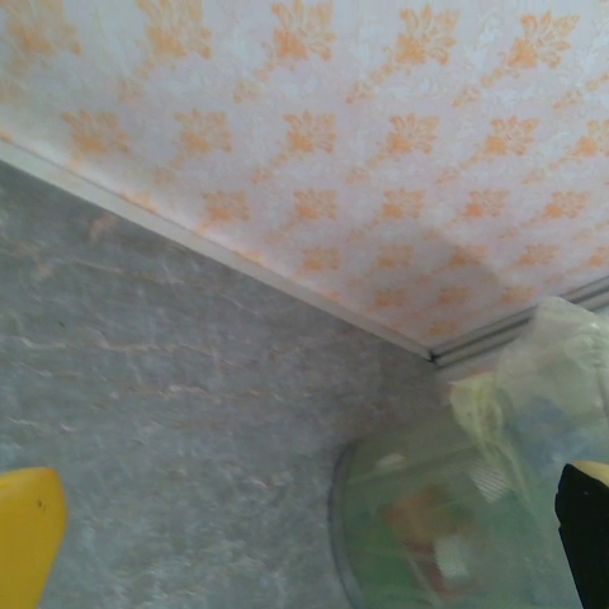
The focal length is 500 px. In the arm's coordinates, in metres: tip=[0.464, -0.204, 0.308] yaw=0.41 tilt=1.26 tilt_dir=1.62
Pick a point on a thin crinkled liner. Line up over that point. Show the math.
Thin crinkled liner: at (563, 344)
Where the gripper would land: left of the image
Gap right in the image ≈ 0.315 m
Gap up in the image ≈ 0.189 m
Image right, in the arm's axes = (cos(yaw), sin(yaw)) = (cos(0.41), sin(0.41)) = (0.917, 0.399)
Image up, in the arm's axes = (-sin(yaw), cos(yaw)) = (-0.399, 0.917)
Move = gap right × image right + gap up × image up = 0.315 × (0.917, 0.399) + 0.189 × (-0.399, 0.917) = (0.213, 0.299) m
Target = tip + move = (0.464, -0.204) + (0.213, 0.299) = (0.677, 0.095) m
Distance to move = √(0.213² + 0.299²) = 0.367 m
Lined up already (within 0.02 m)? 0.367 ≥ 0.02, so no
